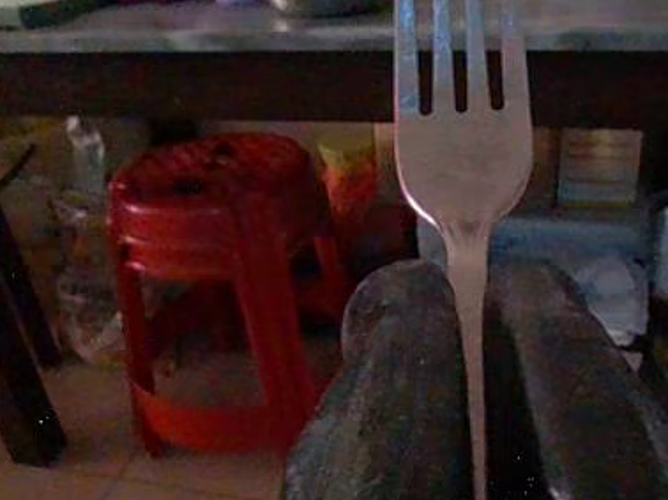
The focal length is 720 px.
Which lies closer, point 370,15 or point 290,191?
point 370,15

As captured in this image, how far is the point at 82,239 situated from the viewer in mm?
1177

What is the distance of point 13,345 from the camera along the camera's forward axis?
1.085 m

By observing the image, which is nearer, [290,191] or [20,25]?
[20,25]

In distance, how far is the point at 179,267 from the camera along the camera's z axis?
93.6 cm

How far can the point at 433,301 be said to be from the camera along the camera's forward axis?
8.4cm

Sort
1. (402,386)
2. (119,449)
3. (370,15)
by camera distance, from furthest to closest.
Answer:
(119,449), (370,15), (402,386)

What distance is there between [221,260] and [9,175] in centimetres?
64.0

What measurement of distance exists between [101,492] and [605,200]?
0.907m

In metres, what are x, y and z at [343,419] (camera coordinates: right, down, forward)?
(0.001, 0.016, 0.066)

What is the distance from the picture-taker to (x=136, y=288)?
3.343ft

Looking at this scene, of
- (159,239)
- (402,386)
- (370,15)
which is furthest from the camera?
(159,239)

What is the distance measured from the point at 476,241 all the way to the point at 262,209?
0.830 m

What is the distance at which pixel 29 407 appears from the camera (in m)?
1.125

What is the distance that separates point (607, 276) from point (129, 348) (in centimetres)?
69.7

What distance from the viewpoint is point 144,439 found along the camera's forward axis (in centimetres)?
114.6

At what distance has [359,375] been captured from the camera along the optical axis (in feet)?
0.232

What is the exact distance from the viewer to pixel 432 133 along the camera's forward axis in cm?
11.5

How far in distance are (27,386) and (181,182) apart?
16.30 inches

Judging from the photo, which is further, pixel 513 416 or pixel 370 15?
pixel 370 15

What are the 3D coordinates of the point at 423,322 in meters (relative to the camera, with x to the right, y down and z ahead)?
(0.010, 0.008, 0.077)

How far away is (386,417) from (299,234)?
0.918m

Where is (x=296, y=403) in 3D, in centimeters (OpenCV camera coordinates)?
(-5.1, 21.6, 101.8)
